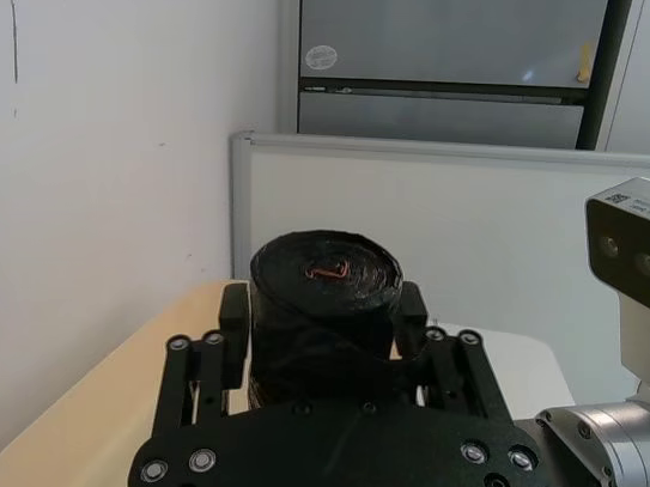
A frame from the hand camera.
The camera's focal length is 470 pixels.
**Which is farther from the spot the photo was taken from, the spot at pixel [430, 59] or the spot at pixel [347, 261]? Reply in plain English.**
The spot at pixel [430, 59] is the farther one.

**Looking at this photo, is the spot at pixel [127, 178] or the spot at pixel [550, 44] farther from where the picture was taken? Reply in plain English.**
Looks like the spot at pixel [550, 44].

**Compute the depth of the spot at pixel [34, 10] in camera coordinates. A rough figure will do. Reply in plain English.**
Approximately 38 centimeters.

